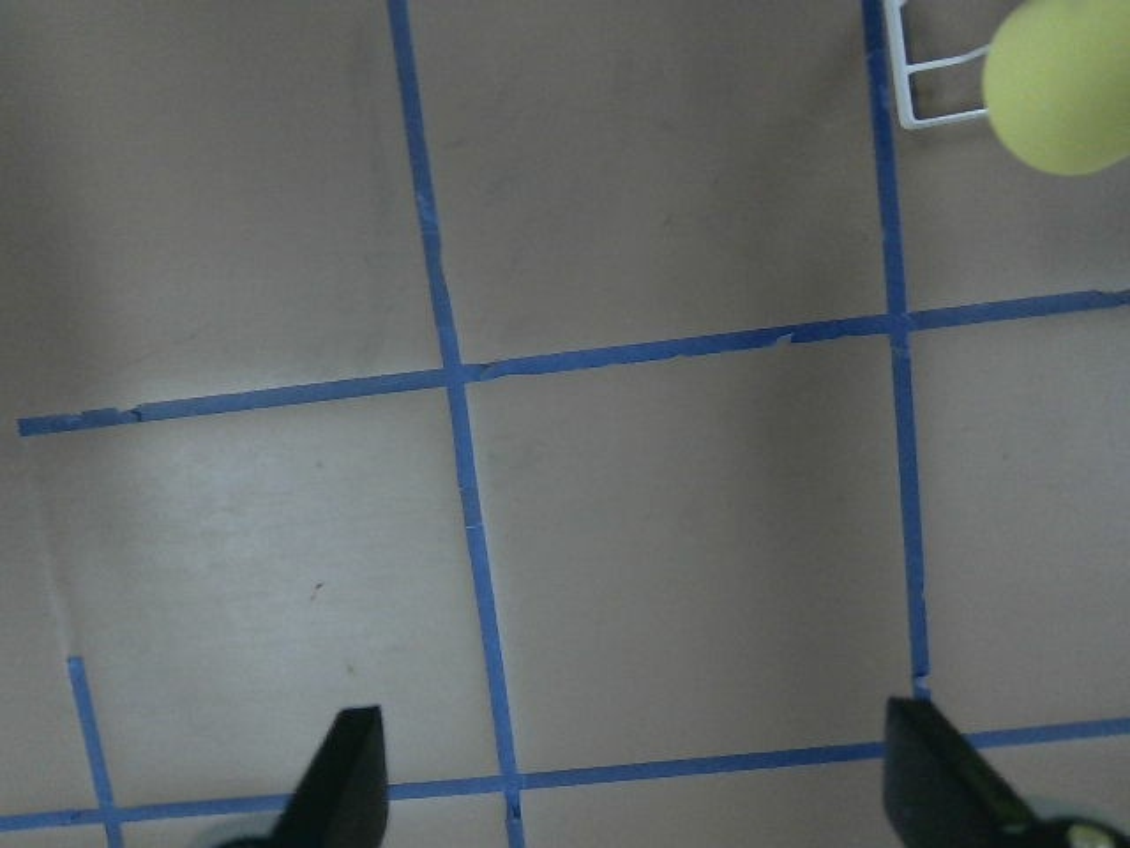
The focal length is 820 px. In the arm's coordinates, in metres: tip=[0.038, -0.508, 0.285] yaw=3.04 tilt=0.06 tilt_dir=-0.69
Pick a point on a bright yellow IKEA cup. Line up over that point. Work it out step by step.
Bright yellow IKEA cup: pixel (1056, 66)
Where the gripper would land: (617, 486)
Error right in the image ~ 0.168 m
Error up in the image ~ 0.177 m
Image right, in the arm's axes = (cos(yaw), sin(yaw)) = (cos(3.04), sin(3.04)) = (-0.995, 0.101)
Image up, in the arm's axes = (-sin(yaw), cos(yaw)) = (-0.101, -0.995)
Move = error right * image right + error up * image up = 0.168 * (-0.995, 0.101) + 0.177 * (-0.101, -0.995) = (-0.185, -0.159) m
Target = tip + move = (0.038, -0.508) + (-0.185, -0.159) = (-0.147, -0.667) m
Length of the move = sqrt((-0.185)**2 + (-0.159)**2) = 0.244 m
Lined up before the move (within 0.02 m)? 0.244 >= 0.02, so no
